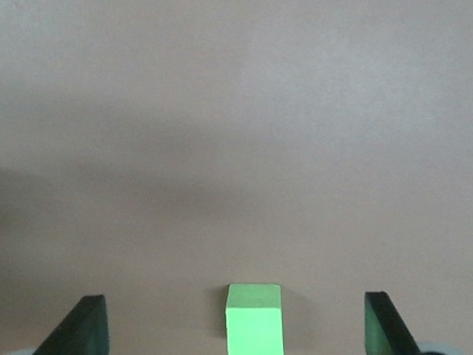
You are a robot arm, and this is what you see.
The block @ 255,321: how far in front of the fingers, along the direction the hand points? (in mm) 278
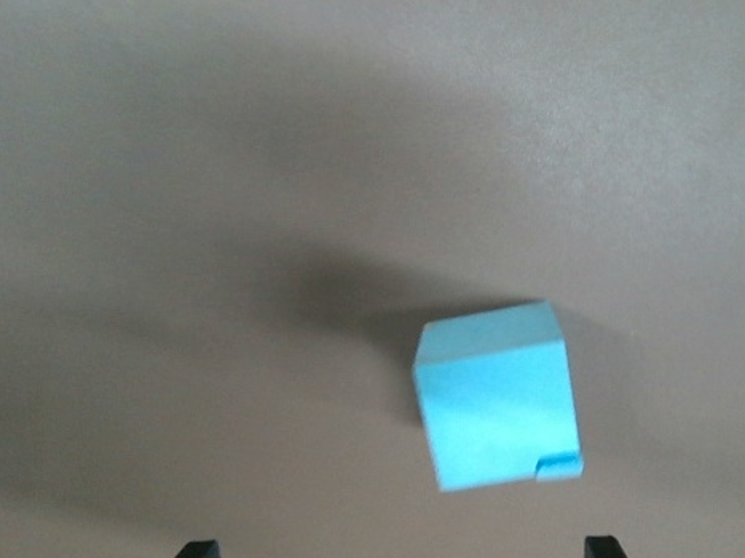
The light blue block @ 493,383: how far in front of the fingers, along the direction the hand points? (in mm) 93
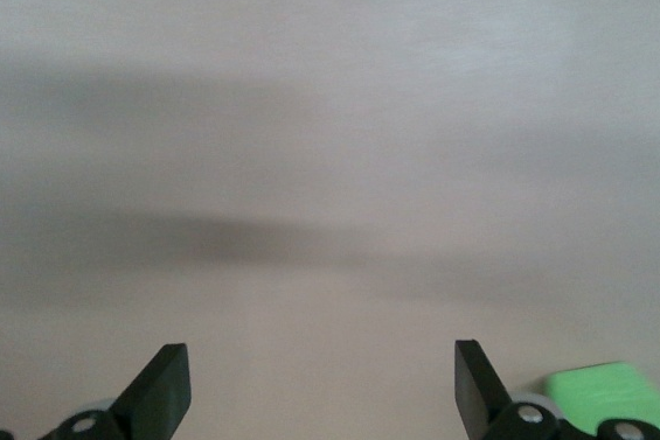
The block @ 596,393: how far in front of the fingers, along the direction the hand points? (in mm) 137
